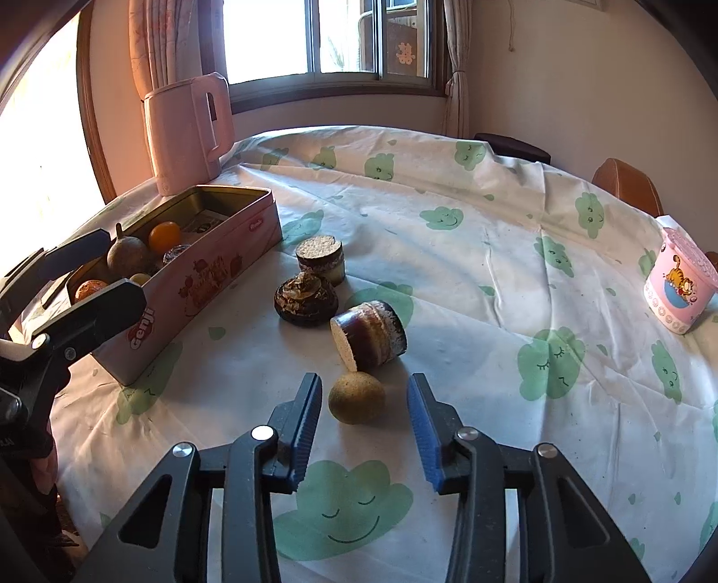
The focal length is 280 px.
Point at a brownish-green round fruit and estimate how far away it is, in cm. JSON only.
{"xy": [128, 256], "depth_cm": 18.8}
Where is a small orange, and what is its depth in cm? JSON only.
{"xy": [165, 235], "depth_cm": 22.6}
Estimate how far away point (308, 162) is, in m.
0.374
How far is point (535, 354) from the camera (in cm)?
14.5
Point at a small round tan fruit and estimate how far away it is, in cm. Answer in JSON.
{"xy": [357, 397], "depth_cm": 11.4}
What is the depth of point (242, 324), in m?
0.172
